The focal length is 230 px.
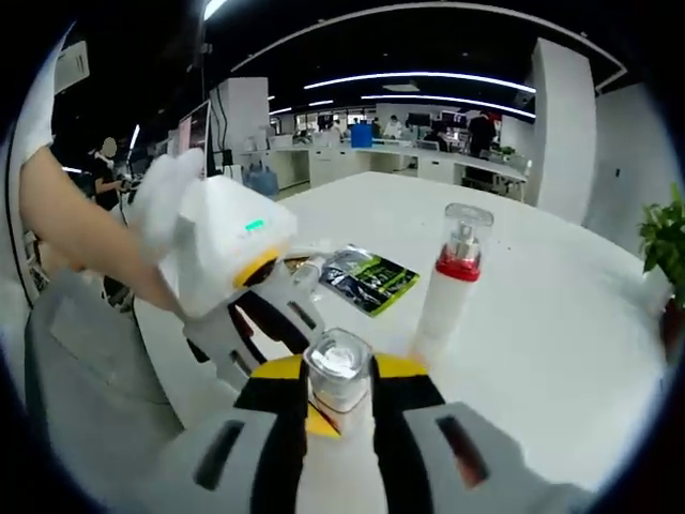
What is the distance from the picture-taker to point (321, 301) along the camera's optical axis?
31.0 centimetres

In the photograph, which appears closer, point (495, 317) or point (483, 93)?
point (495, 317)

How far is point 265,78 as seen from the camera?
3.53 metres

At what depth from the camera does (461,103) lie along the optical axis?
12.961ft

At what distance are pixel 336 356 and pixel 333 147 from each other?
3.05m

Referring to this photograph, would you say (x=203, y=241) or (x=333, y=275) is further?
(x=333, y=275)

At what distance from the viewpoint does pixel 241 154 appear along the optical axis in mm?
3764

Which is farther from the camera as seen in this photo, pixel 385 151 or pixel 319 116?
pixel 319 116

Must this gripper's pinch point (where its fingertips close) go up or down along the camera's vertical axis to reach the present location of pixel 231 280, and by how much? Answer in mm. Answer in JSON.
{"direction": "up", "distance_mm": 46}

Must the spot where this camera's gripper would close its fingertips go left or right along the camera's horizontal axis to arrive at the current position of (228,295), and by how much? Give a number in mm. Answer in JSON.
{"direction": "left", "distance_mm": 62}

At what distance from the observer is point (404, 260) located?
1.280 ft

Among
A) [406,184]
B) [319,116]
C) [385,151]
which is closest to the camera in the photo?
[406,184]

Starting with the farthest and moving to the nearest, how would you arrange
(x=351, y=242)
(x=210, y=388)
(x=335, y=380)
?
1. (x=351, y=242)
2. (x=210, y=388)
3. (x=335, y=380)

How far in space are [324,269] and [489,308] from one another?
27.0cm

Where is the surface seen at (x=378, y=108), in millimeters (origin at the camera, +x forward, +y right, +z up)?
(4902, 988, 3843)

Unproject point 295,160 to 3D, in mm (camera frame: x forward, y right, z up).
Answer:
(3714, -797, 1714)

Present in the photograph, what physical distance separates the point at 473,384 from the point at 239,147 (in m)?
4.73

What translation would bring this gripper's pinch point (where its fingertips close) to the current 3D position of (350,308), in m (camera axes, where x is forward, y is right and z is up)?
(0.168, 0.002, -0.016)

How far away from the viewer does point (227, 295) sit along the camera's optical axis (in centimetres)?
9.0

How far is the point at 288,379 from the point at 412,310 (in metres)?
0.24

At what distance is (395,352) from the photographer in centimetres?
22.9

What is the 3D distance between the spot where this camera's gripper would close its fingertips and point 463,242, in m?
0.10

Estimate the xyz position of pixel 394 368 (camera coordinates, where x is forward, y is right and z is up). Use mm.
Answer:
(94, 25, -53)

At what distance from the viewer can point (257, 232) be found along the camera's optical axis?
0.283ft

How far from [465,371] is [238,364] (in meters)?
0.22

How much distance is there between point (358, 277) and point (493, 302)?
221 millimetres

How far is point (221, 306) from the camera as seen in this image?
0.12 metres
